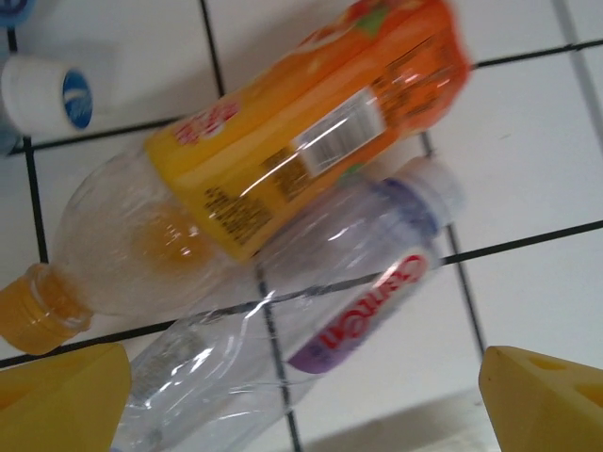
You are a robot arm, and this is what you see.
jaw tip to the orange-labelled bottle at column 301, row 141 distance = 7.6 cm
